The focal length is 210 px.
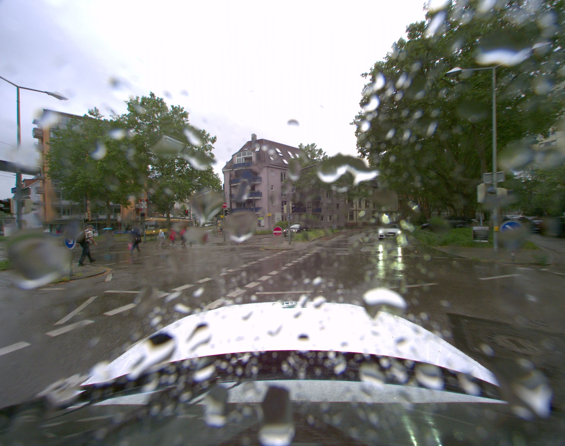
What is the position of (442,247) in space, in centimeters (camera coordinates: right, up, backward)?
(899, -144, -1220)

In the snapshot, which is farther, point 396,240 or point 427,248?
point 396,240

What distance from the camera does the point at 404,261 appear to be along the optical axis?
8264 mm

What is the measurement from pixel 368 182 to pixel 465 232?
1259 inches

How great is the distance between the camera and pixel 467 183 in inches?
625

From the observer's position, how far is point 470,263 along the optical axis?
827 cm

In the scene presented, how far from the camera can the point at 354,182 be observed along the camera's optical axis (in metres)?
43.2

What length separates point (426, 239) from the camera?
13512 mm

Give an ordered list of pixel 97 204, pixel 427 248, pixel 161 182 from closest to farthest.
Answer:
1. pixel 427 248
2. pixel 161 182
3. pixel 97 204

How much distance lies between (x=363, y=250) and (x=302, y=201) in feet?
110

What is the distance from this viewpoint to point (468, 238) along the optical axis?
12.5 metres

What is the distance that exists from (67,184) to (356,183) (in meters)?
48.6

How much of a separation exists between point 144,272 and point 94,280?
4.12ft

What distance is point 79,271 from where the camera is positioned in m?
7.11

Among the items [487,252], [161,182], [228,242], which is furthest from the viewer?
[161,182]

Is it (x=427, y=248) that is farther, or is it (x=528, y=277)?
(x=427, y=248)

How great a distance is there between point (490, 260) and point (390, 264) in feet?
12.8

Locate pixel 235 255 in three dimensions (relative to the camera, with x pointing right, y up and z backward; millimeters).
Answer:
(-2493, -1620, -10379)

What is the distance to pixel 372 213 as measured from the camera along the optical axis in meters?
60.7

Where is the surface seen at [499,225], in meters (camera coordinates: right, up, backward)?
(7.95, -0.12, -7.87)

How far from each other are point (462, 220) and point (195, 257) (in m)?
11.9

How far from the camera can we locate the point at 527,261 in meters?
7.34
